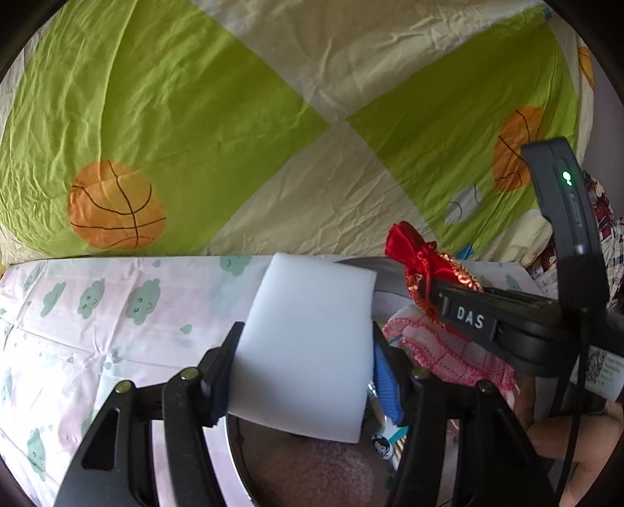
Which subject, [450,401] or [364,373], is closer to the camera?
[450,401]

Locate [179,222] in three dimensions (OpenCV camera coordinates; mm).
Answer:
(-149, -52, 252)

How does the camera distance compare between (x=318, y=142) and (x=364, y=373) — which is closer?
(x=364, y=373)

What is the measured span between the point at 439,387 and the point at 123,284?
34.0 cm

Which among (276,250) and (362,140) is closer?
(362,140)

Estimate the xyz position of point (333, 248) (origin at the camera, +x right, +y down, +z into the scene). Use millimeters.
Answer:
(39, -26, 326)

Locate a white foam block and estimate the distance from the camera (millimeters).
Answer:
[308, 347], 94 millimeters

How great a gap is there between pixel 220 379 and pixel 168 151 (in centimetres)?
20.1

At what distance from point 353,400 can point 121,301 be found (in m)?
0.286

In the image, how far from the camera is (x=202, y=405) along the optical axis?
6.4cm

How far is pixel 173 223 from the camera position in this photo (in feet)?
0.819

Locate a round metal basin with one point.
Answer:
(234,441)

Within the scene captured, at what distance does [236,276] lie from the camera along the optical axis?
27.5 centimetres

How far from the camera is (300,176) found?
0.795 feet

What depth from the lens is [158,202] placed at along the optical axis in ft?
0.713

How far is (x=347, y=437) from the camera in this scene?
73mm

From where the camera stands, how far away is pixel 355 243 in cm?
32.6

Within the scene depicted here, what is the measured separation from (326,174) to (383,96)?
0.106m

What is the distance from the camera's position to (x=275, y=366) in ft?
0.288

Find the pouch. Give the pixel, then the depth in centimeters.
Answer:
(417,261), 17.2 centimeters
